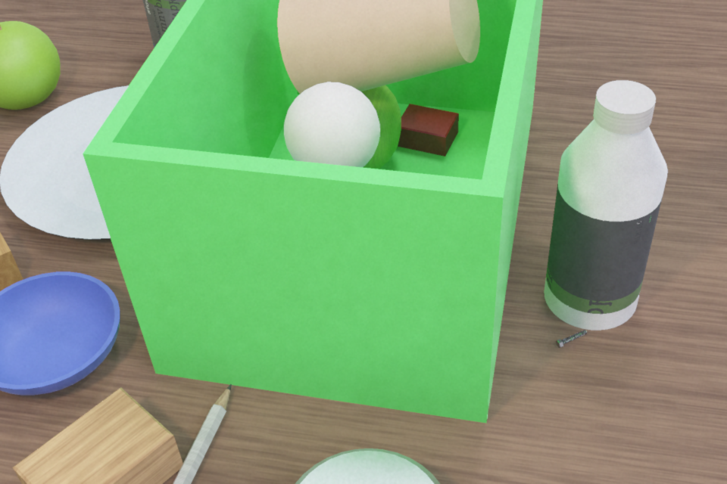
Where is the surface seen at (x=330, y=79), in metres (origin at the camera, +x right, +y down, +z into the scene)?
(-0.021, -0.102, 0.583)

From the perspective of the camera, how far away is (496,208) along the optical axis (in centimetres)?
41.0

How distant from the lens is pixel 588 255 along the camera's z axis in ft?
1.729

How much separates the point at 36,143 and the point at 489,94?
35.0 centimetres

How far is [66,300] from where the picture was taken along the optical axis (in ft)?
1.946

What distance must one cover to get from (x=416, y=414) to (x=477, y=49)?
0.758 feet

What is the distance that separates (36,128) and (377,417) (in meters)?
0.375

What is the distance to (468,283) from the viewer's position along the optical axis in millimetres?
448

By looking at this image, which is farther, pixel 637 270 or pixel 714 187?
pixel 714 187

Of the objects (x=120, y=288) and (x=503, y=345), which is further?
(x=120, y=288)

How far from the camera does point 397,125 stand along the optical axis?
651 mm

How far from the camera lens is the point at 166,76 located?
502mm

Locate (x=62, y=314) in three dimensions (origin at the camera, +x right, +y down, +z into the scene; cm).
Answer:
(-19.2, 4.6, 59.2)

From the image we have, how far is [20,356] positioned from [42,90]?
263mm

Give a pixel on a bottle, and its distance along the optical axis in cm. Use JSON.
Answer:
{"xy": [606, 211], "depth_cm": 50.1}

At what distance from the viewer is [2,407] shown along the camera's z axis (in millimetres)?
548

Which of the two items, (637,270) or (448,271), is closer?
(448,271)

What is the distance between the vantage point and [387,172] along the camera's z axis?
421 millimetres

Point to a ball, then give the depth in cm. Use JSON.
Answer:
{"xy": [332, 126], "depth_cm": 52.1}
